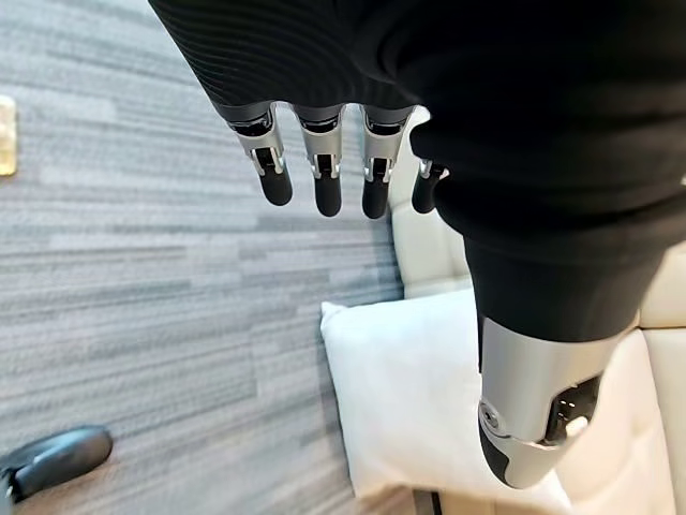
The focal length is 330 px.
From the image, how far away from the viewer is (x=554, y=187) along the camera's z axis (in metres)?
0.05

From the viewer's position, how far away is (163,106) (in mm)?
616

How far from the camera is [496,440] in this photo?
8.0 centimetres

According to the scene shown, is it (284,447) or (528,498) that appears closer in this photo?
(528,498)

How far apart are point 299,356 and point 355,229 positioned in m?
0.35

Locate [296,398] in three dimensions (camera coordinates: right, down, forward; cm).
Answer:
(-11.3, 25.3, 69.3)

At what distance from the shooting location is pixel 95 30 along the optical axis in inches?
22.36

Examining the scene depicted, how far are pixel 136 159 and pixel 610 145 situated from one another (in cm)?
69.5

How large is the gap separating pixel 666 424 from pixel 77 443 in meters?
1.33

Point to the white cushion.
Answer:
(413, 397)

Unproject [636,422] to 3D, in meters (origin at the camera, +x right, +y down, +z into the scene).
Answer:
(0.642, 0.328, 0.750)

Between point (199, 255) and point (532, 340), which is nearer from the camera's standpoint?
point (532, 340)

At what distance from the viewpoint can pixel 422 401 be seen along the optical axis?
604mm

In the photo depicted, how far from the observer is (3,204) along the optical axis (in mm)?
469

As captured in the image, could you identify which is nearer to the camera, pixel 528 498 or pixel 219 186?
pixel 528 498

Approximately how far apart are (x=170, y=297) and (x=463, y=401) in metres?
0.53

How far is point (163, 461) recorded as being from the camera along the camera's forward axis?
0.55m

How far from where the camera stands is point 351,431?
0.70 m
